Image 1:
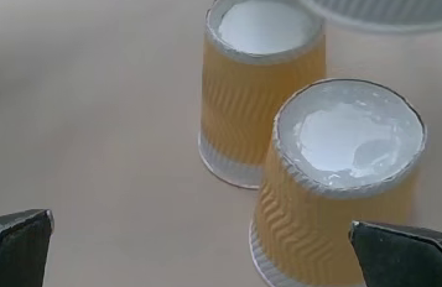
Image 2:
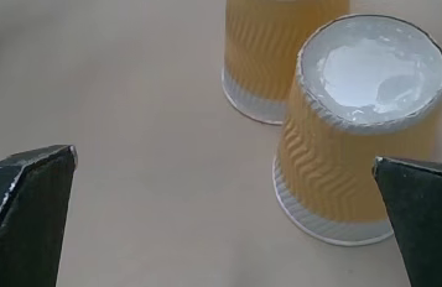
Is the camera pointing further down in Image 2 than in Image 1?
Yes
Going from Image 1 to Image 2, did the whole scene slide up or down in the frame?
Up
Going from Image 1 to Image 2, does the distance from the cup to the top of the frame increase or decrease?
Decrease
